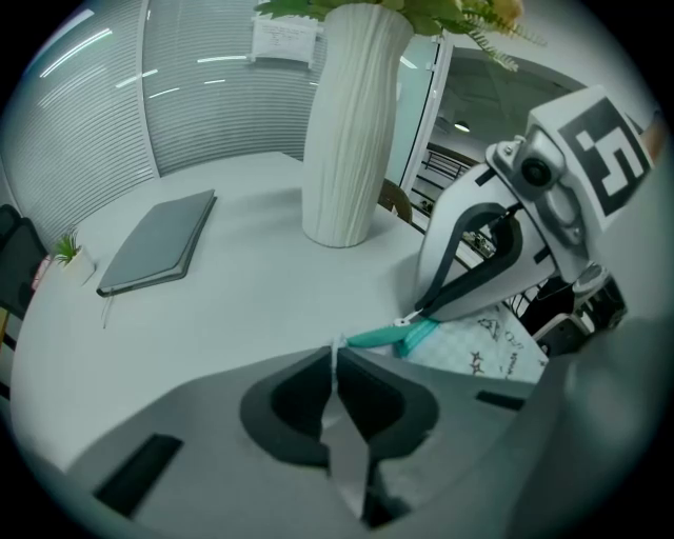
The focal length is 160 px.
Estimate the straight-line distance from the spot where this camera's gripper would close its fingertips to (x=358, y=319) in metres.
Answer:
0.025

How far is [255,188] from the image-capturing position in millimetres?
292

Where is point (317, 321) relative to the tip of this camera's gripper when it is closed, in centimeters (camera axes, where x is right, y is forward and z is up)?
(-2.3, 1.4, 1.1)

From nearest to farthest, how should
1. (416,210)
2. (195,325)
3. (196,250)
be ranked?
(195,325), (196,250), (416,210)

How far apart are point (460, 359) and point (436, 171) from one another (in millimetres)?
2349

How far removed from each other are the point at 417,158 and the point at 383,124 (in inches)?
70.50

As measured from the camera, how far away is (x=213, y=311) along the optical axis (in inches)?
4.51

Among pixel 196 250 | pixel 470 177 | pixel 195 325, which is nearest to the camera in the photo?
pixel 470 177

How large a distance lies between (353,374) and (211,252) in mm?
193

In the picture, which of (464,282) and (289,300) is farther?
(289,300)

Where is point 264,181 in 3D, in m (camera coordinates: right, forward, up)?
(-0.165, 0.325, 0.203)

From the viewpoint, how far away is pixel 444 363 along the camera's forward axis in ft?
0.323

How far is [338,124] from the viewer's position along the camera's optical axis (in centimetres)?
9.9

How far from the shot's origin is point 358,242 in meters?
0.191

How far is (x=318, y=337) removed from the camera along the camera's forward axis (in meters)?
0.115

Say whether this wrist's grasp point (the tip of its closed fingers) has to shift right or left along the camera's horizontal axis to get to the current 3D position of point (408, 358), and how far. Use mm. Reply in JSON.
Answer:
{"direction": "right", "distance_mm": 43}

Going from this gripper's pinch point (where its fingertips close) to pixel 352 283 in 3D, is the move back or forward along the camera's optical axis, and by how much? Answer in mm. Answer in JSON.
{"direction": "forward", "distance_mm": 45}

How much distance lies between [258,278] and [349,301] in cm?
8.9

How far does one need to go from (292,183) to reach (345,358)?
35.5 cm

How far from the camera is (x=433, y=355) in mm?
93

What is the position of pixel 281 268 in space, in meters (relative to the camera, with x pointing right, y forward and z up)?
(-0.055, 0.156, 0.000)

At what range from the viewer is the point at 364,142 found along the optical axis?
0.352ft

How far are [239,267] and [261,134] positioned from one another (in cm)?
92.5

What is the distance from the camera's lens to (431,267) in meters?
0.098

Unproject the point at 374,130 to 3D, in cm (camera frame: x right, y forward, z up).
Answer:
(3.1, 10.1, 11.1)

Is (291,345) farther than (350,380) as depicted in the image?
Yes

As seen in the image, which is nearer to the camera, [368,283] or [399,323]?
[399,323]
